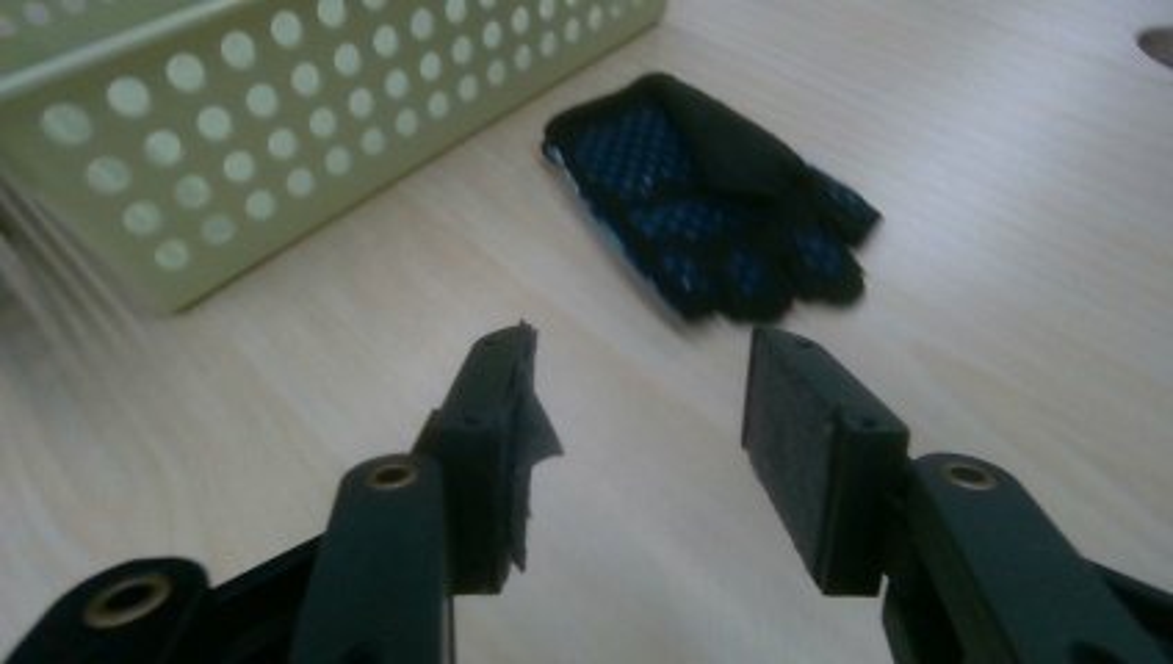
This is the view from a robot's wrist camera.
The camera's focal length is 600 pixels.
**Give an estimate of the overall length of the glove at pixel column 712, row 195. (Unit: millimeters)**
around 131 mm

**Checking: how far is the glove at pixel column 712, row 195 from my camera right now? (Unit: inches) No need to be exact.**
Roughly 9 in from the viewpoint.

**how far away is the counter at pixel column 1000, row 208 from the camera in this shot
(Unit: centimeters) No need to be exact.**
The depth is 23 cm.

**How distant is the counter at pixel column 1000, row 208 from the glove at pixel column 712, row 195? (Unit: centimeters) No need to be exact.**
It's about 11 cm.

